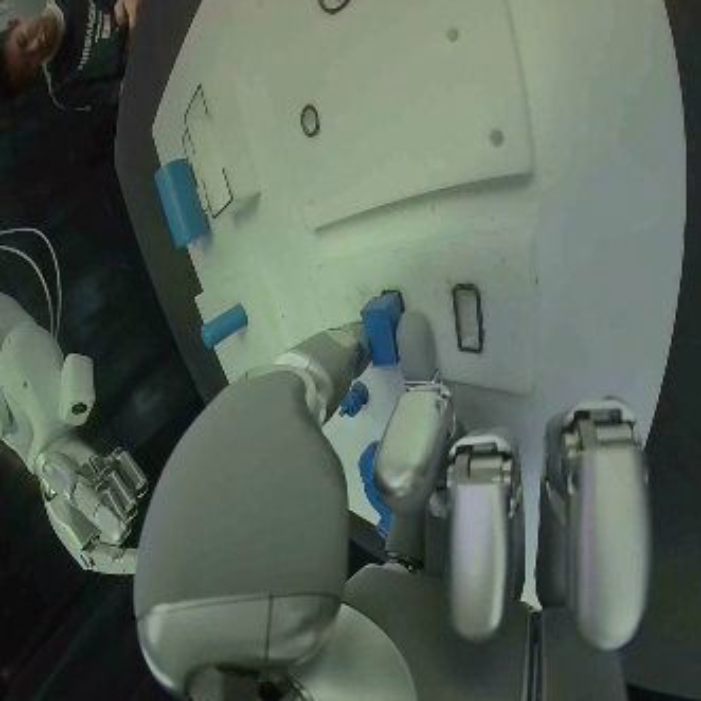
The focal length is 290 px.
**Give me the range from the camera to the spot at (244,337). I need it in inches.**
9.8 inches

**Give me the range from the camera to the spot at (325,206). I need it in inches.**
5.3 inches

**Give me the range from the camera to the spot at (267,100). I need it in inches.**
5.4 inches

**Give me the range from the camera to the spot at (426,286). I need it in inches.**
4.6 inches

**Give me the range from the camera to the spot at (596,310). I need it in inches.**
3.1 inches

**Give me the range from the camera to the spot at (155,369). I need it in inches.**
38.6 inches

